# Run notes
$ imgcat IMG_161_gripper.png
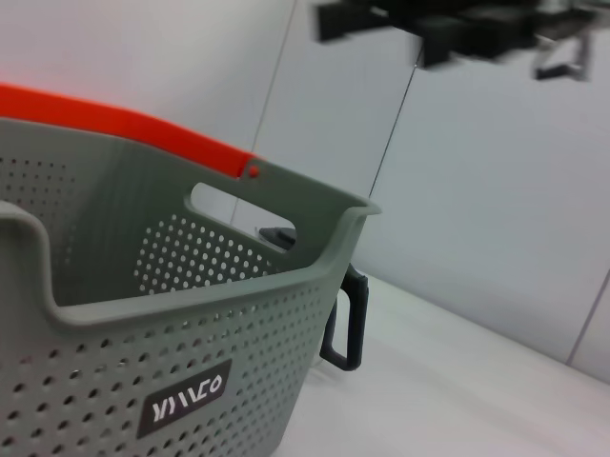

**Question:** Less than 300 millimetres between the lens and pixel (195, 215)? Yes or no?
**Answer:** no

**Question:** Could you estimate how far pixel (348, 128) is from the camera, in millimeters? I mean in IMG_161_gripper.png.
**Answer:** roughly 845 millimetres

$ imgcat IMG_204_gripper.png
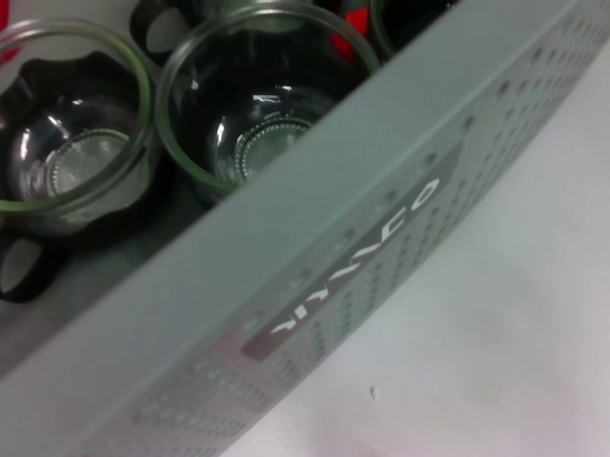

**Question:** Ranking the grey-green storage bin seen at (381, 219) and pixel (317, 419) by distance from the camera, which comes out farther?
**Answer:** pixel (317, 419)

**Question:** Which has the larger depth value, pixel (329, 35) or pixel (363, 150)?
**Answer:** pixel (329, 35)

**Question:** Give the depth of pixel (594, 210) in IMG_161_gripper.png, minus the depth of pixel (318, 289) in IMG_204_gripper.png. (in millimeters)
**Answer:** 708 millimetres

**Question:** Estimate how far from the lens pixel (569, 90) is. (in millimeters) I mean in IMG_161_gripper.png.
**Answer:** roughly 831 millimetres

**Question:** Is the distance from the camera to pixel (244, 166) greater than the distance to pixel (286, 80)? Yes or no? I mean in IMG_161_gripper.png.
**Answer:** no

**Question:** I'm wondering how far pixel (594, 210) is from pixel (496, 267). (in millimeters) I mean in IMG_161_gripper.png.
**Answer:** roughly 155 millimetres

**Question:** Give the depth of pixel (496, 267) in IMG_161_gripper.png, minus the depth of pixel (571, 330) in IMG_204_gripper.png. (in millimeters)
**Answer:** 680 millimetres

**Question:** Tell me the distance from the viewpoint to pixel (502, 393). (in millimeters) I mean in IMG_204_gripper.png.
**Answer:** roughly 201 millimetres

